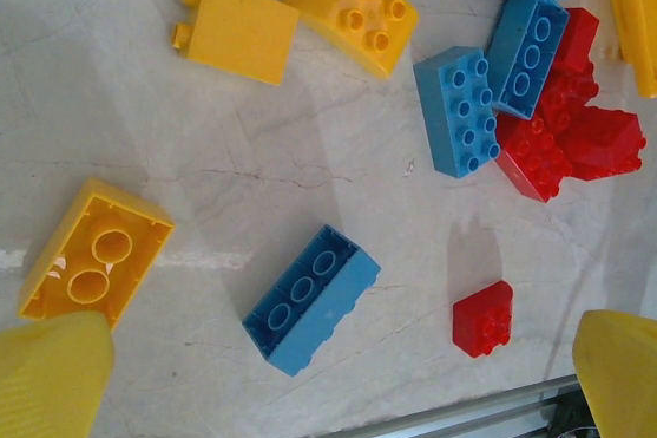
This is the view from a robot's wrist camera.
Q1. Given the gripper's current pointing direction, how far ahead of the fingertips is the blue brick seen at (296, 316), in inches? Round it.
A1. 4

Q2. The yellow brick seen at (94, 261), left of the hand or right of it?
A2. left

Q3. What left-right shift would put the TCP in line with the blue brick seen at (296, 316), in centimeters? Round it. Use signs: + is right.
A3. -2

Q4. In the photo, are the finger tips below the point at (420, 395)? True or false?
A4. false

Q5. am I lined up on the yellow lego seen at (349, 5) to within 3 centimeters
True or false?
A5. false

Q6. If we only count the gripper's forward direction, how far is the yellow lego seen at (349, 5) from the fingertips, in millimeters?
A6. 132

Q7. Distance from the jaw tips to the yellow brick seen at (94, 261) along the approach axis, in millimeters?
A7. 62

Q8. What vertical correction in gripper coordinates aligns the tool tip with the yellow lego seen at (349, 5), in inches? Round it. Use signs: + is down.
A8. -2

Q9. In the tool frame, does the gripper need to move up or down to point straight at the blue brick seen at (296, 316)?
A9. down

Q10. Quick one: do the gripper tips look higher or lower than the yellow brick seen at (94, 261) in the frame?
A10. lower

